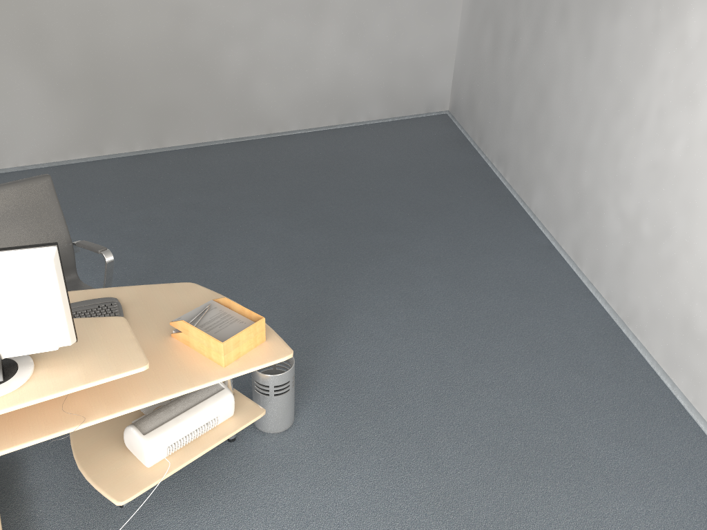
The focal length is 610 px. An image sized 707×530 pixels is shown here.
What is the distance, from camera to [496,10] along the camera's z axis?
6476 mm

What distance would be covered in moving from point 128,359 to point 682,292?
2.94 metres

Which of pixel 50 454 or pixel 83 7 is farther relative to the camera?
pixel 83 7

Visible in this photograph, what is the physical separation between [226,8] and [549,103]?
3342 mm

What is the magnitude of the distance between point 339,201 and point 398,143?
189cm

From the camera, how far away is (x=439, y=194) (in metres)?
5.82

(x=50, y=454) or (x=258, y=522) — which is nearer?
(x=258, y=522)

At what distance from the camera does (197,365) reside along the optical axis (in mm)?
2327

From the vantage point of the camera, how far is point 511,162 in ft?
19.8

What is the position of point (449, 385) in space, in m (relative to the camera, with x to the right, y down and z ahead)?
(0.54, 0.67, 3.42)

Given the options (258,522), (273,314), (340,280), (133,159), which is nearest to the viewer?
(258,522)

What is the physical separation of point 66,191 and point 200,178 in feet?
3.86

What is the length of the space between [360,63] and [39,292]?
6.03 meters

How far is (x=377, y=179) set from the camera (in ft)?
20.0

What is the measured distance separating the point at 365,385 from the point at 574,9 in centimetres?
337

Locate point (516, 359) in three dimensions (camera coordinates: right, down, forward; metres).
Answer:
(0.97, 0.57, 3.66)

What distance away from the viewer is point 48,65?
219 inches

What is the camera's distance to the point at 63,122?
584 centimetres

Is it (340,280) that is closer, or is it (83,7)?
(340,280)

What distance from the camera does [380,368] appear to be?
352cm

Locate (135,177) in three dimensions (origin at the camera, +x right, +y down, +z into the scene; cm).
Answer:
(-207, -84, 581)

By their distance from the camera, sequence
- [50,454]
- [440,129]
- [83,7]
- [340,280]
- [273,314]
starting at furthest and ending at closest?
[440,129]
[83,7]
[340,280]
[273,314]
[50,454]

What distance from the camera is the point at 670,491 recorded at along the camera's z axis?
285 cm
